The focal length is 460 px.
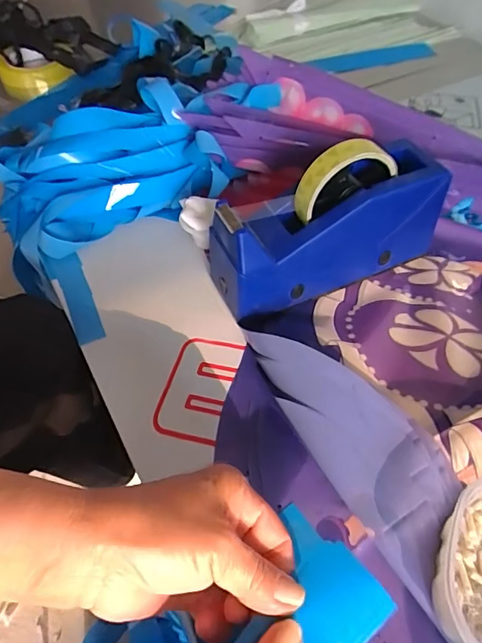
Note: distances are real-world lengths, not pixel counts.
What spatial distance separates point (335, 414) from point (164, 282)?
0.213 meters

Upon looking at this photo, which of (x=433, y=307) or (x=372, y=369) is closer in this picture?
(x=372, y=369)

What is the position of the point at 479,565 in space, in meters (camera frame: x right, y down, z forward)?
(0.141, 0.145, 0.271)

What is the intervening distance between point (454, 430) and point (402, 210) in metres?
0.183

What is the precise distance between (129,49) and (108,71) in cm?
6.9

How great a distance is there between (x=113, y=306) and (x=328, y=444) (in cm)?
23.4

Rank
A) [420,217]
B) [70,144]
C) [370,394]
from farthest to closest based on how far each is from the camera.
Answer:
[70,144], [420,217], [370,394]

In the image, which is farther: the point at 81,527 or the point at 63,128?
the point at 63,128

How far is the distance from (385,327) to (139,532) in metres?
0.275

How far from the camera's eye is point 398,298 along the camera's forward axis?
421 mm

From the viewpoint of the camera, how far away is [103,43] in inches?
28.83

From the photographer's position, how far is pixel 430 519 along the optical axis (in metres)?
0.290

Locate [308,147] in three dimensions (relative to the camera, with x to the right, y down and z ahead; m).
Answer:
(0.068, -0.175, 0.459)

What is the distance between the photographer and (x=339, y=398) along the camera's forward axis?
32.3 centimetres

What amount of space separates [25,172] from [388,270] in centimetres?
39.6

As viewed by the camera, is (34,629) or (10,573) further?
(34,629)

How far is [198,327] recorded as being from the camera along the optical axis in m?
0.409

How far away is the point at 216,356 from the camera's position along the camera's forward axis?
0.392m

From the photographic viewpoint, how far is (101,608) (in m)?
0.208

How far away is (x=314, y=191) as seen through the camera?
0.360 metres

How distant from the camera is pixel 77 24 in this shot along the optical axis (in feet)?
2.384

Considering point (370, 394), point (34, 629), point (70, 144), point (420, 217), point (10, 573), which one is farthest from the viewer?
point (34, 629)

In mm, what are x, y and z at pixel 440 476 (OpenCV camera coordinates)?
(132, 102, 302)
